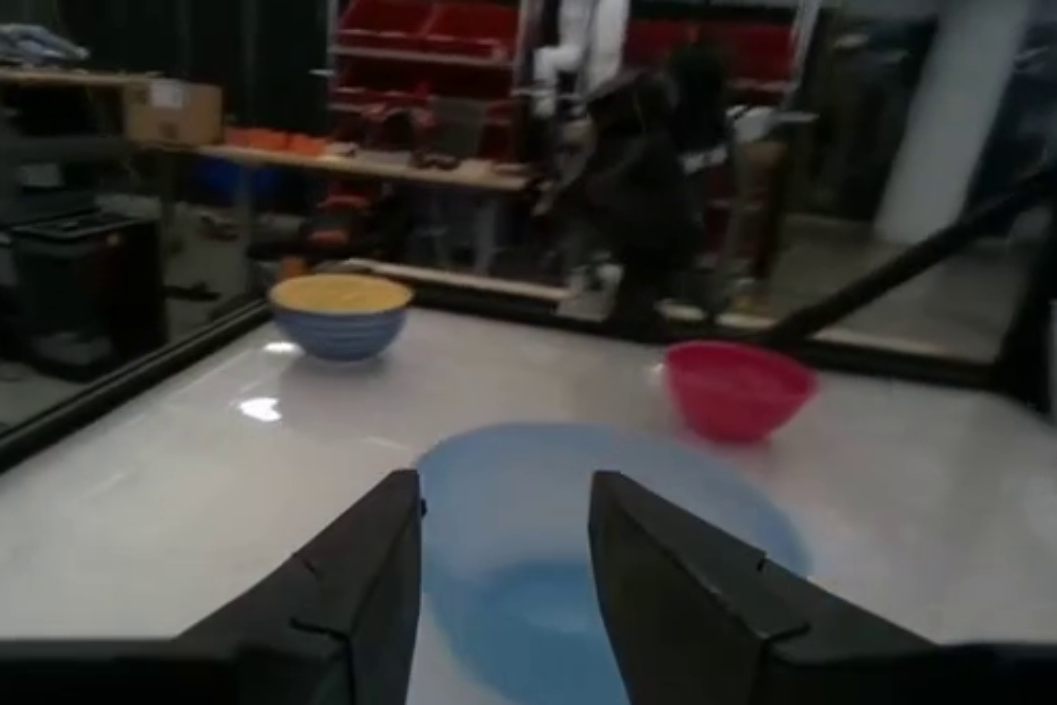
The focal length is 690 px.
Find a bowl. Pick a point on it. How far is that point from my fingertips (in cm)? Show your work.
Where the fingertips would meet: at (520, 508), depth ≈ 11.0 cm
Bowl: at (339, 314), depth ≈ 55.6 cm
Forward = object depth - fingertip depth = 55.6 - 11.0 = 44.6 cm
Right of the fingertips ≈ -10.4 cm
Down from the fingertips ≈ -7.9 cm
Total distance = sqrt(forward^2 + right^2 + down^2) = sqrt(44.6^2 + (-10.4)^2 + (-7.9)^2) = 46.5 cm
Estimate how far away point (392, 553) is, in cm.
7.6
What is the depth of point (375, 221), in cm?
290.1
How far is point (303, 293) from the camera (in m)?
0.631
